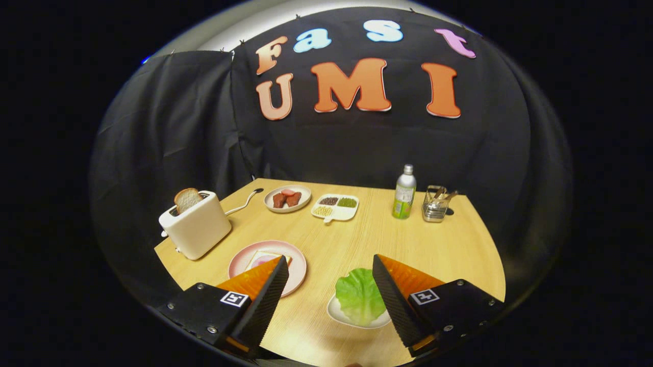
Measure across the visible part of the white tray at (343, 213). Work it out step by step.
Actual size ≈ 16.1 cm
Edge pixels: (312, 206), (356, 211)
Size in the image = sqrt((356 - 312)^2 + (211 - 206)^2) = 44 px
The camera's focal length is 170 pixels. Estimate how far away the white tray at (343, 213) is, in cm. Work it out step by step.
Depth = focal length * actual size / size in the image = 170 * 16.1 / 44 = 62.2 cm
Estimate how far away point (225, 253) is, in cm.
40.2
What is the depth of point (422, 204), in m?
0.58
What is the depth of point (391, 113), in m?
0.63
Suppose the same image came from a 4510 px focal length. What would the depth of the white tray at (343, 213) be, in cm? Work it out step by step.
Depth = focal length * actual size / size in the image = 4510 * 16.1 / 44 = 1650.2 cm
